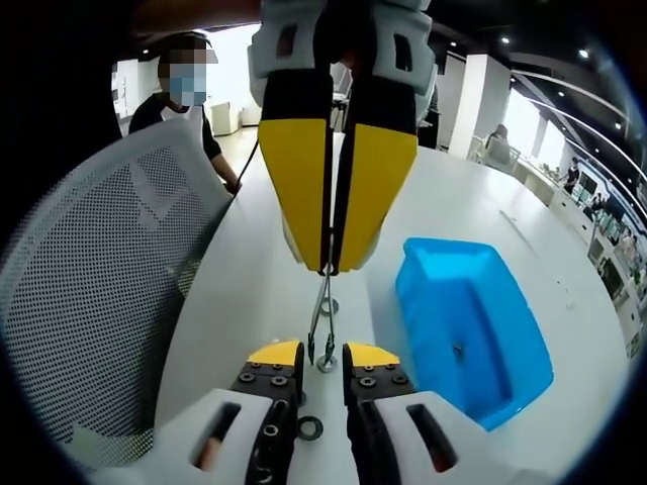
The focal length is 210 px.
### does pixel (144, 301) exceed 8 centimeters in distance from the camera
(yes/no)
Yes

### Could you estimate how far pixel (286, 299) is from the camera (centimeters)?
18.5 centimeters

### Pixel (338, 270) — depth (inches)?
2.6 inches

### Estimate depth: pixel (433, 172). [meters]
0.492 meters

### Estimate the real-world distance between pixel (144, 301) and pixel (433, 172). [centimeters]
63.0 centimeters

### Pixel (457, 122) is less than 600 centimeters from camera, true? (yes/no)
Yes

